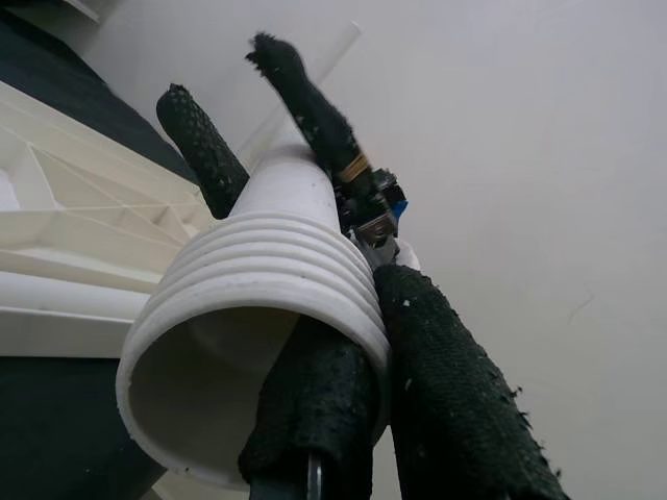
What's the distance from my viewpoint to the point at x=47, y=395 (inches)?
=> About 9.1 in.
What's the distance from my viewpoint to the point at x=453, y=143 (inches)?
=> About 26.9 in.
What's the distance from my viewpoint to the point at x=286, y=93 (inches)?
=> About 6.2 in.
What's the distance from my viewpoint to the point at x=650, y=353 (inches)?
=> About 23.1 in.
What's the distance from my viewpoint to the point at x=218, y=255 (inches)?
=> About 2.7 in.
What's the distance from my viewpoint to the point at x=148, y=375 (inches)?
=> About 2.9 in.
